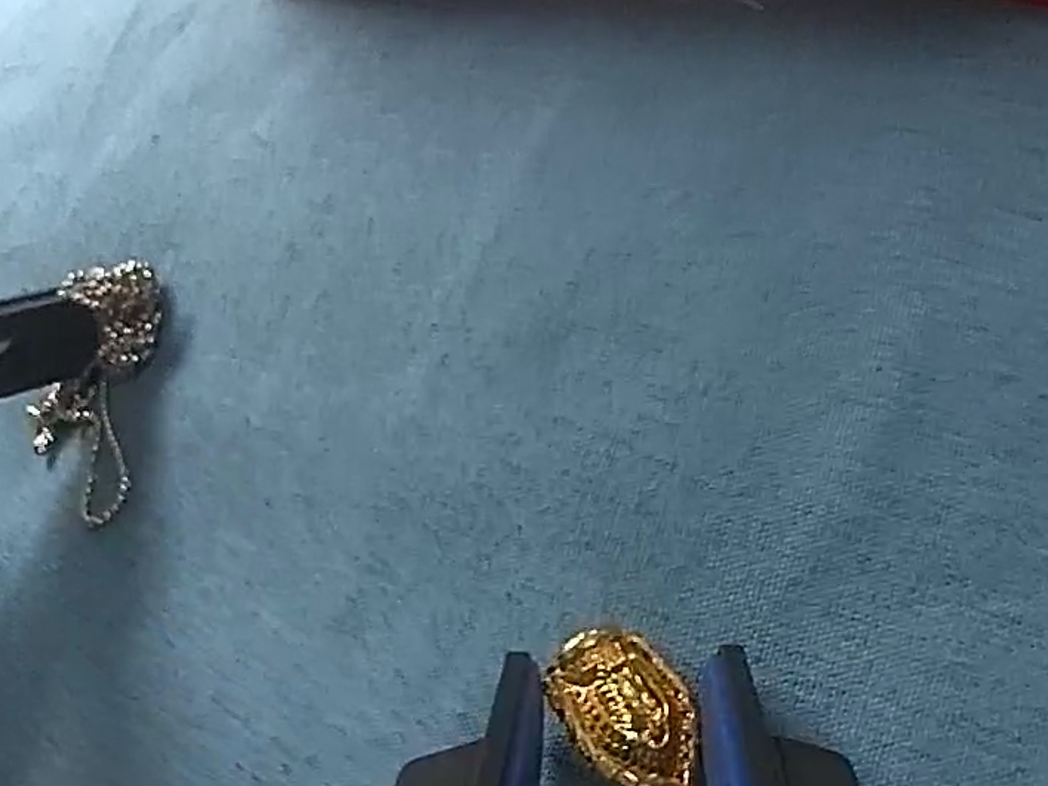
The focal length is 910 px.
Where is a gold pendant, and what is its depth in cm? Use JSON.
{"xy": [621, 721], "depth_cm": 12.0}
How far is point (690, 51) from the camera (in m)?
0.174
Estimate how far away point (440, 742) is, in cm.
13.3
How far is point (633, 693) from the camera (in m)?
0.121
